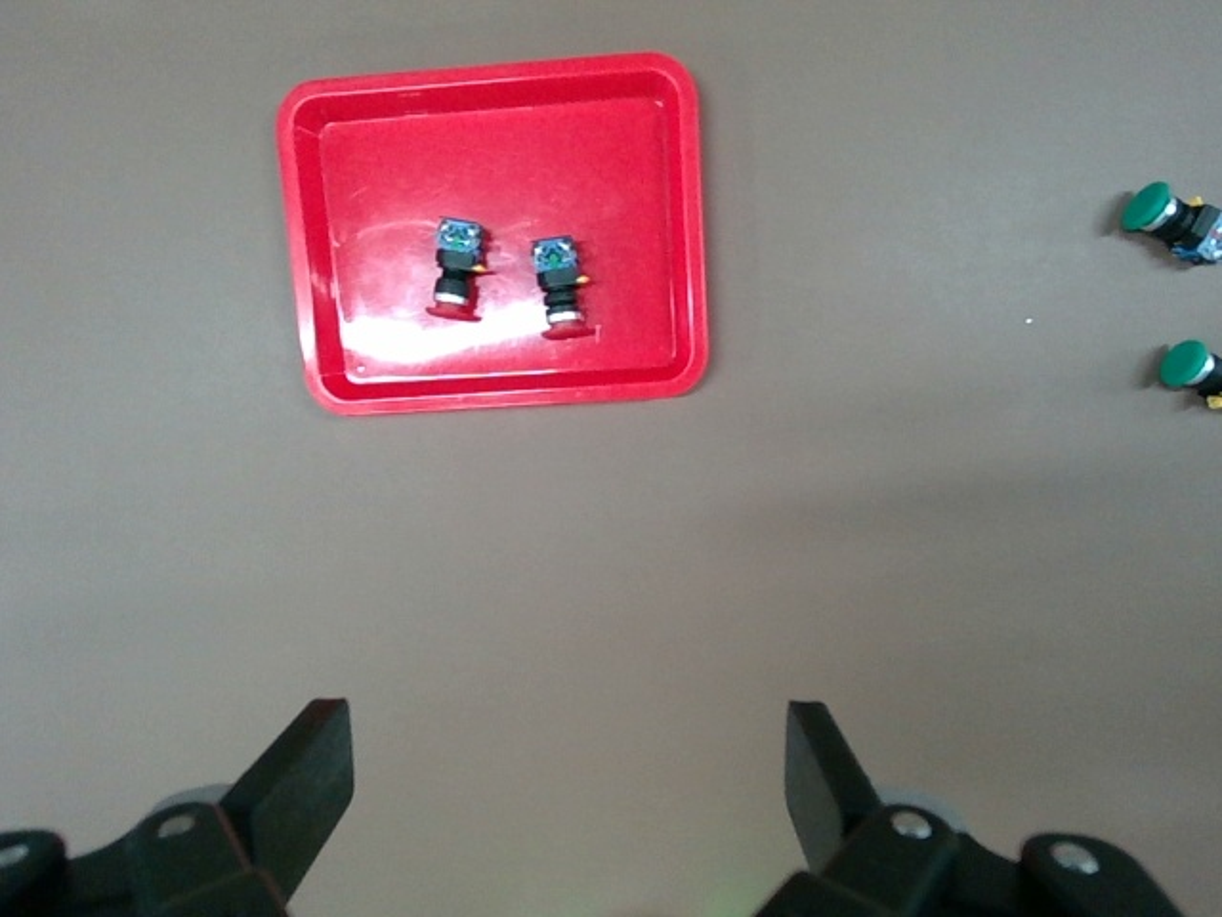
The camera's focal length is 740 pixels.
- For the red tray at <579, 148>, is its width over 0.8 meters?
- No
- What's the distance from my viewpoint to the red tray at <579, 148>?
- About 60.2 centimeters from the camera.
